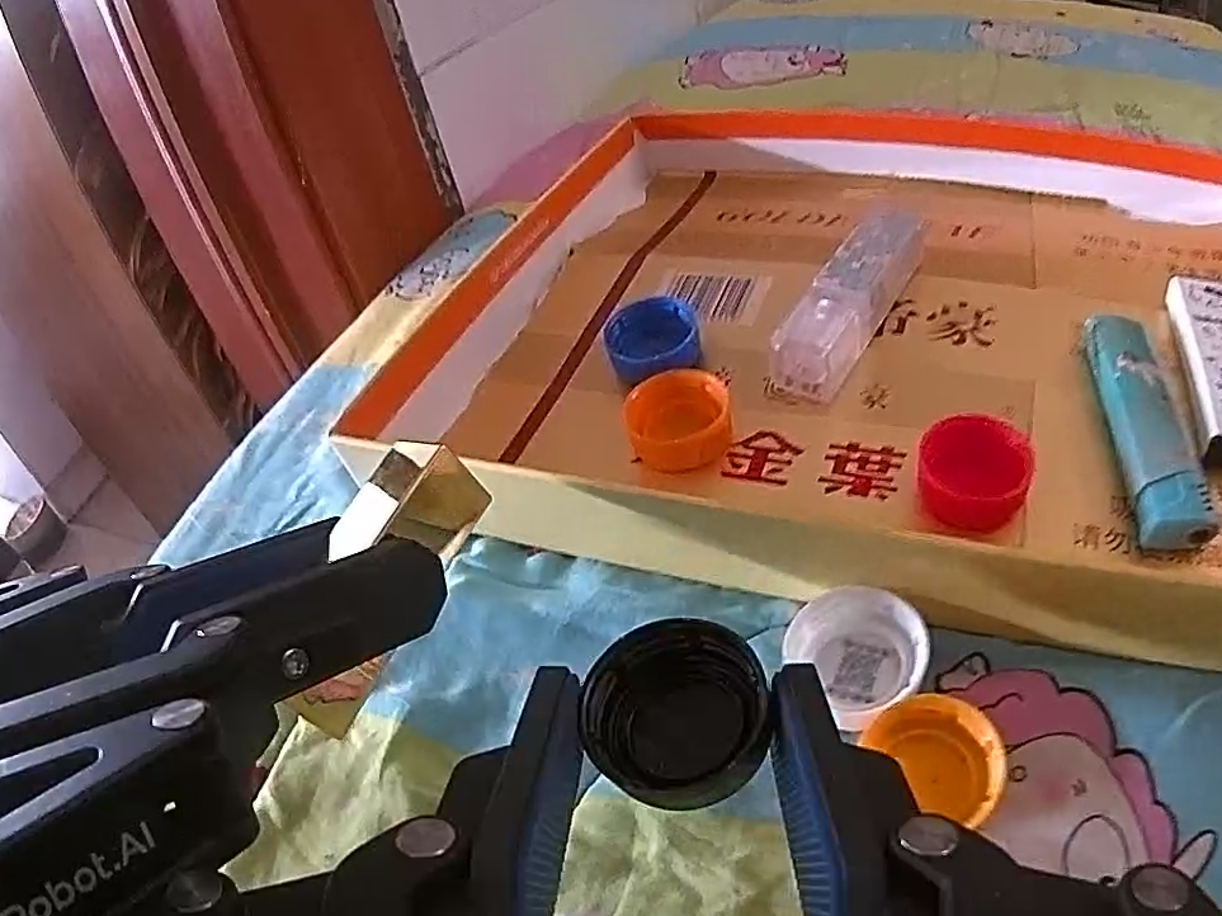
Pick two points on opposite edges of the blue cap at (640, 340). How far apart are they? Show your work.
True size ≈ 3.1 cm
Edges: (606, 351), (697, 324)
Size in pixels = sqrt((697 - 606)^2 + (351 - 324)^2) = 95 px
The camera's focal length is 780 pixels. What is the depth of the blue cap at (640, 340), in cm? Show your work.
Distance = focal length * true size / size in pixels = 780 * 3.1 / 95 = 25.5 cm
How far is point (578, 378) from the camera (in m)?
0.256
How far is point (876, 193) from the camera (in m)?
0.315
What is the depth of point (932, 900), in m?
0.070
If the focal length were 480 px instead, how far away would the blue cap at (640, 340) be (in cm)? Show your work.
Distance = focal length * true size / size in pixels = 480 * 3.1 / 95 = 15.7 cm
